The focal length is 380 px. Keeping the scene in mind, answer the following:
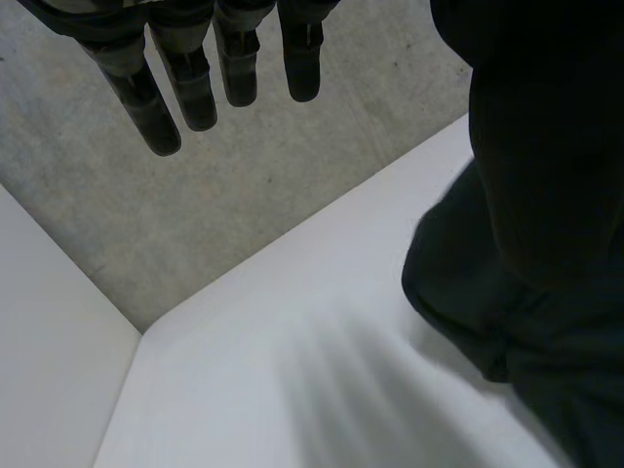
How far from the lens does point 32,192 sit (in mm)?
620

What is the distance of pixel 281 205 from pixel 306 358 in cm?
39.6

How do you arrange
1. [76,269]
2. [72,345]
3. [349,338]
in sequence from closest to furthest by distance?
[349,338] → [72,345] → [76,269]

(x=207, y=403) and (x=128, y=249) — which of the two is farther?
(x=128, y=249)

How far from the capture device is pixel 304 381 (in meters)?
0.340

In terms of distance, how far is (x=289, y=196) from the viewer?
2.353 feet

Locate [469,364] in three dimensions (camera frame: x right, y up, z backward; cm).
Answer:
(10.9, -8.9, -26.5)

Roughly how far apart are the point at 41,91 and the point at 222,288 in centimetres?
41.7

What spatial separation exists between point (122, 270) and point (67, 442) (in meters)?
0.330

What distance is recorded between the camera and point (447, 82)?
72.8 cm

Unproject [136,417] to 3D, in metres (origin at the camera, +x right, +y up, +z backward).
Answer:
(-0.208, -0.213, -0.447)

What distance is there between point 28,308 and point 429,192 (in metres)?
0.552

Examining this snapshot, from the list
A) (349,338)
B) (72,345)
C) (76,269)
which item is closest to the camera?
(349,338)

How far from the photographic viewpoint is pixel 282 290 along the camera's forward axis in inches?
20.90

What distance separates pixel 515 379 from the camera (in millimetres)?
220

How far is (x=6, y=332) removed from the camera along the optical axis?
1.415ft

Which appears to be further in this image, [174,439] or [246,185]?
[246,185]

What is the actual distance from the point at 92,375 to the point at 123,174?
32.3cm

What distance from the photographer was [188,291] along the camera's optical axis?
2.362 ft

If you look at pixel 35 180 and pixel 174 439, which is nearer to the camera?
pixel 174 439

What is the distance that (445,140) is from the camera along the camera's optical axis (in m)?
0.682

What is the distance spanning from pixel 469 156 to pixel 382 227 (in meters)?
0.178

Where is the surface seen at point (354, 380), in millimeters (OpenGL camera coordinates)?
(34, -117, -310)
